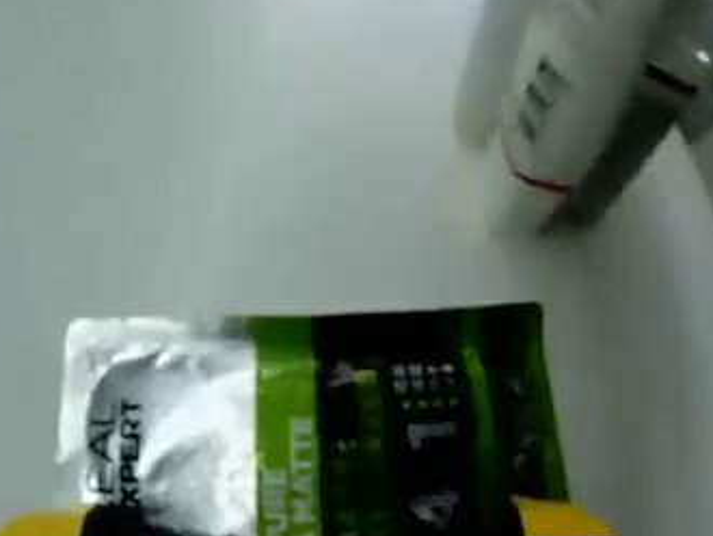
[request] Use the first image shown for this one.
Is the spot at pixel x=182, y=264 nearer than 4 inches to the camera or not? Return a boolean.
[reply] false
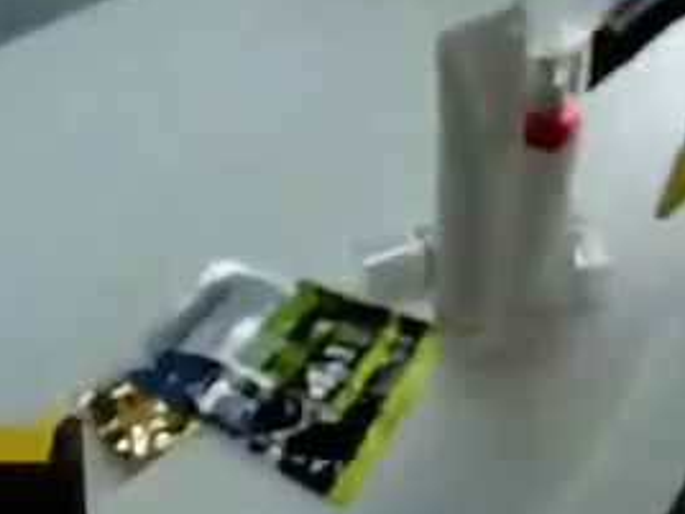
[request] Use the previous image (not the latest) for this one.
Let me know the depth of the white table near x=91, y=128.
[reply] 7.2 inches
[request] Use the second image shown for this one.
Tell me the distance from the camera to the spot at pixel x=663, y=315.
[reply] 11.4 inches
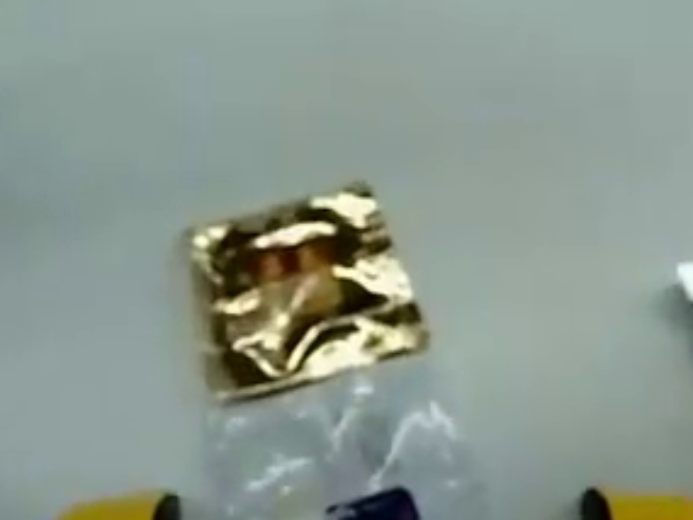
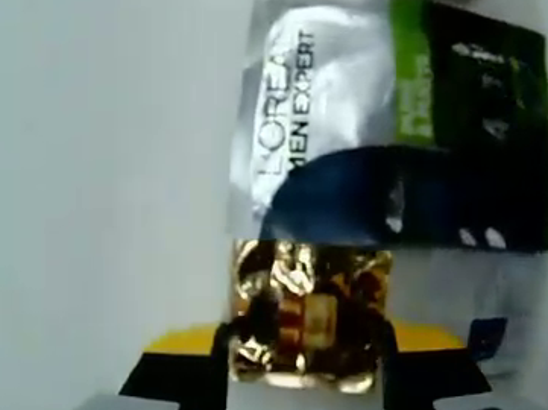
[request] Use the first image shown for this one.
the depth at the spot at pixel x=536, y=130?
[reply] 5.2 inches
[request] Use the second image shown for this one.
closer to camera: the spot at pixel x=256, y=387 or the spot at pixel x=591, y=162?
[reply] the spot at pixel x=256, y=387
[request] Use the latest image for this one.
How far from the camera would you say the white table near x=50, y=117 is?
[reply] 5.5 inches
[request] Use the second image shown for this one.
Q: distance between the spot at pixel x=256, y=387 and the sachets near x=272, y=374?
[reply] 0.5 inches
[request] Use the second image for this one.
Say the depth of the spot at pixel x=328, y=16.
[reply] 28.3 inches
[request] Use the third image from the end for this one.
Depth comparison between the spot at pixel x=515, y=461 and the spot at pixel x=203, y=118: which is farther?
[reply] the spot at pixel x=203, y=118
